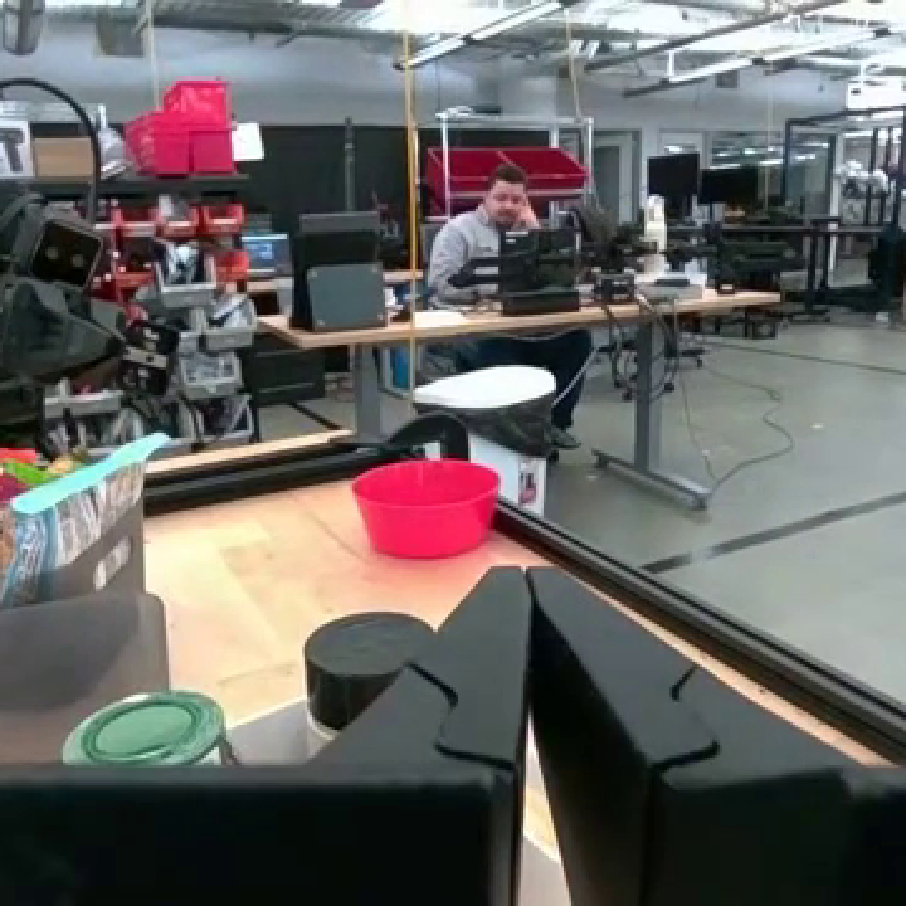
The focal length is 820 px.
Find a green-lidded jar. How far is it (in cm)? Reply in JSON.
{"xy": [162, 728], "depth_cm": 23.0}
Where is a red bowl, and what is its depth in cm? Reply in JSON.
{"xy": [434, 519], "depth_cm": 59.7}
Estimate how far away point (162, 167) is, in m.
2.169
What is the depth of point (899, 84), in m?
5.512
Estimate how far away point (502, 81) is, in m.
5.385
